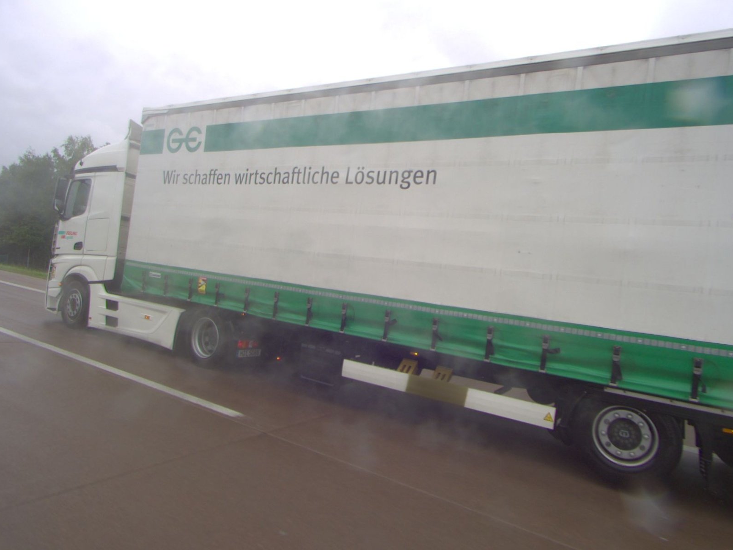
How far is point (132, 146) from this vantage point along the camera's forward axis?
836 cm

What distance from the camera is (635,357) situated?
13.3ft

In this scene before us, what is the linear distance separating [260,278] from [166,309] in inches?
81.4

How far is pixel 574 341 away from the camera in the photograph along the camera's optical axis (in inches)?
171

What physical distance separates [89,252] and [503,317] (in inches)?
303

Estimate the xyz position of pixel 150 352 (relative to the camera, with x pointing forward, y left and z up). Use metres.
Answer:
(7.32, 3.50, -1.21)

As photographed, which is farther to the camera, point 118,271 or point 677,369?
point 118,271

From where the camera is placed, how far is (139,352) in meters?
7.25

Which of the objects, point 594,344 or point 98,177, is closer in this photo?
point 594,344

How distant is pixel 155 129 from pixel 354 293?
15.9 feet

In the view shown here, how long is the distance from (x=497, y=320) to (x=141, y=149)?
6851 mm

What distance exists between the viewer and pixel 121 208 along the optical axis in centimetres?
812

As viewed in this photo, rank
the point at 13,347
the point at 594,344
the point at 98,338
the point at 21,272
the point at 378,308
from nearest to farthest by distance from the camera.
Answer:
1. the point at 594,344
2. the point at 378,308
3. the point at 13,347
4. the point at 98,338
5. the point at 21,272

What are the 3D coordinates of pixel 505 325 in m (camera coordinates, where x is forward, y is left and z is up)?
(4.54, -1.41, -0.49)

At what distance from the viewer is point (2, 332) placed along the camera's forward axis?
753cm

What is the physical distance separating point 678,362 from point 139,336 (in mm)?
7446

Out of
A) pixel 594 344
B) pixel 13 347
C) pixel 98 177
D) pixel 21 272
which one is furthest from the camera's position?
pixel 21 272

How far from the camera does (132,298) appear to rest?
306 inches

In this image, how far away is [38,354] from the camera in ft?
21.2

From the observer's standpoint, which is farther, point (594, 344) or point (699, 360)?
point (594, 344)

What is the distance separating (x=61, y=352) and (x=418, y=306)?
5273 millimetres

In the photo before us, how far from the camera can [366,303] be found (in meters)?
5.38

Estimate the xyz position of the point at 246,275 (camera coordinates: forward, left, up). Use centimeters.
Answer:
(639, 169, -1)
